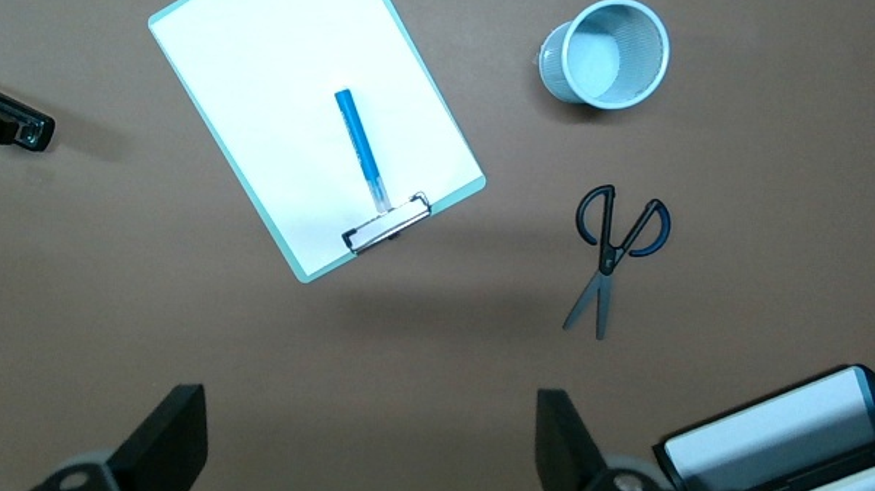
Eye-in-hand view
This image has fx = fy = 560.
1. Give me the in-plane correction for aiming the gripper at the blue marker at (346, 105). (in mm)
51 mm left and 105 mm up
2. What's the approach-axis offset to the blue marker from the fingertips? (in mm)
400 mm
